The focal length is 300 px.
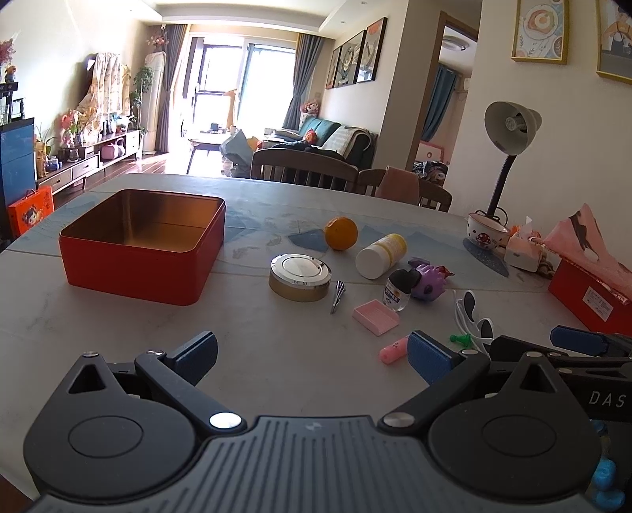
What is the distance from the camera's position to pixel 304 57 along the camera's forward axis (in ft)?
13.08

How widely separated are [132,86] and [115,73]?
2.018 feet

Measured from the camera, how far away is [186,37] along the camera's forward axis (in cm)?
345.5

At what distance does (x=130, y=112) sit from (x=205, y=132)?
1.28 metres

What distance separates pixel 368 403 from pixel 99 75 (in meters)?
4.03

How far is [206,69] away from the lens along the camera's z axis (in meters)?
4.12

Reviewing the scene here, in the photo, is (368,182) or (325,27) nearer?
(368,182)

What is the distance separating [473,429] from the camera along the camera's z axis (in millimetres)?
48

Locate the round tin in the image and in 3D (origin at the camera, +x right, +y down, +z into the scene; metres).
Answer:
(300, 277), at (-0.013, 0.018, 0.345)

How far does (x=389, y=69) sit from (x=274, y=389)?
8.237 feet

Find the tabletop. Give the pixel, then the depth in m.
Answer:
[277, 347], 0.272 m

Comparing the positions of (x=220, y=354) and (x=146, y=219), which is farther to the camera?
(x=146, y=219)

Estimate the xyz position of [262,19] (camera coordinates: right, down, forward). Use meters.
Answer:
(-0.728, -3.553, 3.192)

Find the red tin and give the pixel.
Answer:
(146, 245)

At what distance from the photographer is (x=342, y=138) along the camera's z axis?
2.35 m

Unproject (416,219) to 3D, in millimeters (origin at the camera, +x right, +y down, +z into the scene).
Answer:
(275, -112, 741)

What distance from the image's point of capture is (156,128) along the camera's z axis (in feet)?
13.30

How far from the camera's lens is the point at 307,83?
4.27 metres

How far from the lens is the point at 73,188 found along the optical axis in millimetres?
2333

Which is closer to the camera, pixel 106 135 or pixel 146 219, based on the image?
pixel 146 219
